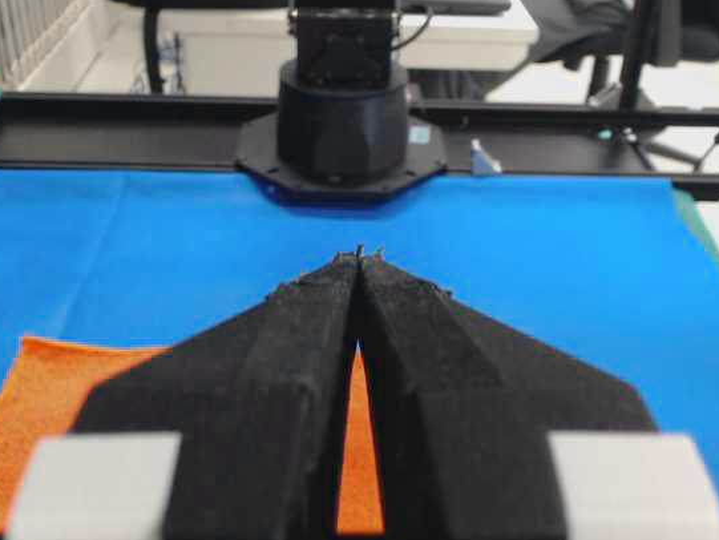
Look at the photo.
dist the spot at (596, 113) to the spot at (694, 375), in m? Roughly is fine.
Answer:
around 0.41 meters
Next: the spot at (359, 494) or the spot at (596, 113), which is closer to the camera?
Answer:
the spot at (359, 494)
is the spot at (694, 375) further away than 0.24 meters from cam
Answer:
yes
